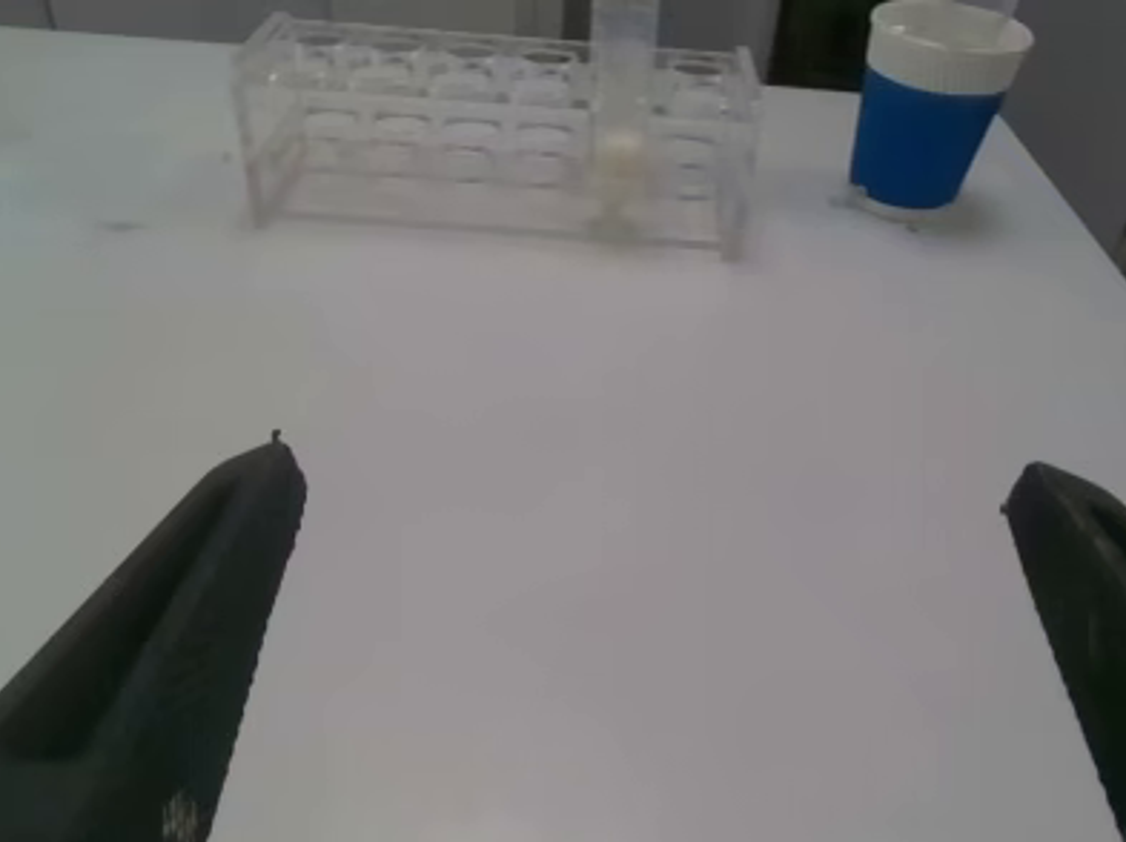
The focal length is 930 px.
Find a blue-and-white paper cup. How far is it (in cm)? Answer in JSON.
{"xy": [949, 47], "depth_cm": 42.7}
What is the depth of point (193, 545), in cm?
9.7
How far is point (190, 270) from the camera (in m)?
0.417
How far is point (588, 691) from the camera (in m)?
0.267
